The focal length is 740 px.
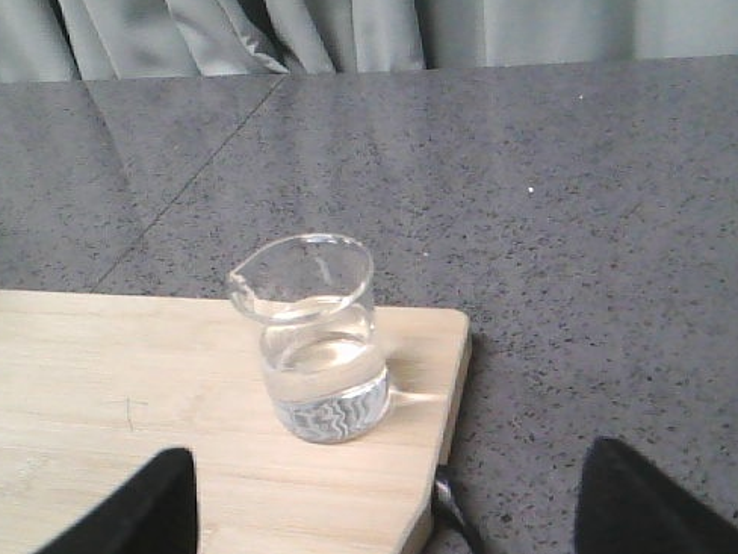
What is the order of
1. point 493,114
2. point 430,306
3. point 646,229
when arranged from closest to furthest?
1. point 430,306
2. point 646,229
3. point 493,114

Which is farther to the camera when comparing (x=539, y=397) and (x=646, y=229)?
(x=646, y=229)

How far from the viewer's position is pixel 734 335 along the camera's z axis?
0.982 feet

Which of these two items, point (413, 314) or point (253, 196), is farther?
point (253, 196)

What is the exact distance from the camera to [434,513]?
0.243 metres

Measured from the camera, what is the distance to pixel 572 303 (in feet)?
1.089

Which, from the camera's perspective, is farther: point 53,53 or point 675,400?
point 53,53

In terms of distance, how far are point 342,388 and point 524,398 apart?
0.080 metres

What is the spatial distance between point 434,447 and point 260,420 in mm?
68

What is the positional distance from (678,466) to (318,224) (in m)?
0.239

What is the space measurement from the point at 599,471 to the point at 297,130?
459 millimetres

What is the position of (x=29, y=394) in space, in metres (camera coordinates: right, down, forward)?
(-0.140, 0.048, 0.312)

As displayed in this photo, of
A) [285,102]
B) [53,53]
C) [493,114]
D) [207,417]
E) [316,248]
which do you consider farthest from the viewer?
[53,53]

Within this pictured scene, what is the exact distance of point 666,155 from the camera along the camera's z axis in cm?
42.7

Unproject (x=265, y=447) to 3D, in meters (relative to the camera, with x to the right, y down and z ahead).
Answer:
(-0.037, 0.061, 0.266)

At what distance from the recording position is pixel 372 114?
54.0 cm

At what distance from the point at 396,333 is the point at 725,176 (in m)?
0.219

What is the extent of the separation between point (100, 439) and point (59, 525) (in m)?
0.038

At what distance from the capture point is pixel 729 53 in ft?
1.746

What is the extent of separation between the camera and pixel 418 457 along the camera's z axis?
0.821 ft

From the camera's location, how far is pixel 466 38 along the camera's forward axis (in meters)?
0.589

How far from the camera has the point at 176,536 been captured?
0.099 metres

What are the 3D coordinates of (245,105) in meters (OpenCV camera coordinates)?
(-0.096, -0.134, 0.590)
